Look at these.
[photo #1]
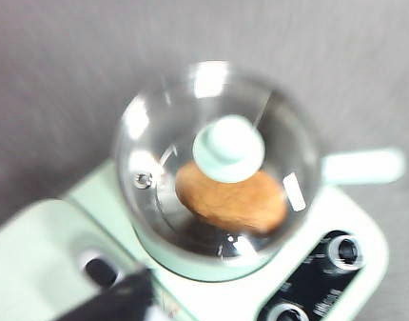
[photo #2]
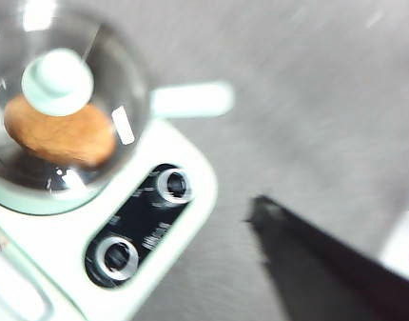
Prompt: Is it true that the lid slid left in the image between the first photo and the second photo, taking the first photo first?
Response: Yes

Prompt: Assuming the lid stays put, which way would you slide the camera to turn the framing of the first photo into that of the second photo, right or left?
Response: Right

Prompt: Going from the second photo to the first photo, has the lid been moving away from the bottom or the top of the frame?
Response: The top

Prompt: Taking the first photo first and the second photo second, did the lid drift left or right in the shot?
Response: Left

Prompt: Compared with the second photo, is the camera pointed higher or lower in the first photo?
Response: Higher

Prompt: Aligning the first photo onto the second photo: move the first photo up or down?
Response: Up

